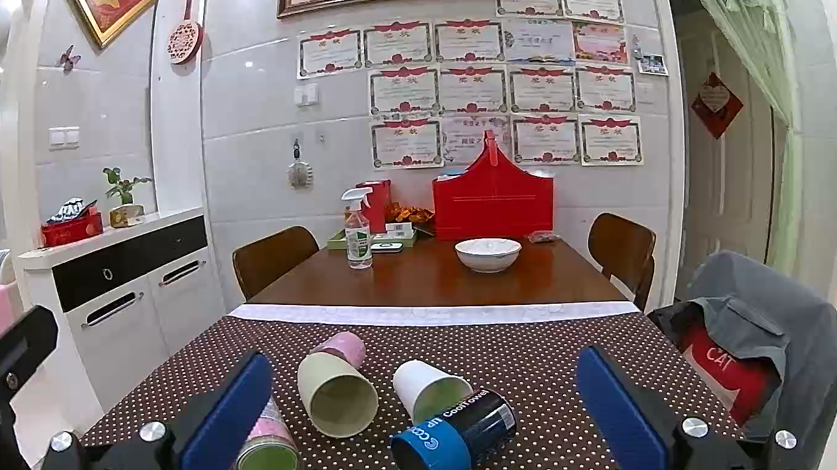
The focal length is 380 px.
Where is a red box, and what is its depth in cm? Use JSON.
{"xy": [494, 206], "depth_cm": 128.9}
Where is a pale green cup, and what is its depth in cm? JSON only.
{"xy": [334, 396], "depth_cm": 41.0}
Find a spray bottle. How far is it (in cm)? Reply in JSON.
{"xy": [357, 231], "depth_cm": 102.1}
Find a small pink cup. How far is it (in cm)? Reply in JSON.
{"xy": [344, 347], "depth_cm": 48.5}
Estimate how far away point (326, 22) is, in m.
1.356
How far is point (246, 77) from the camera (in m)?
1.440
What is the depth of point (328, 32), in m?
1.368
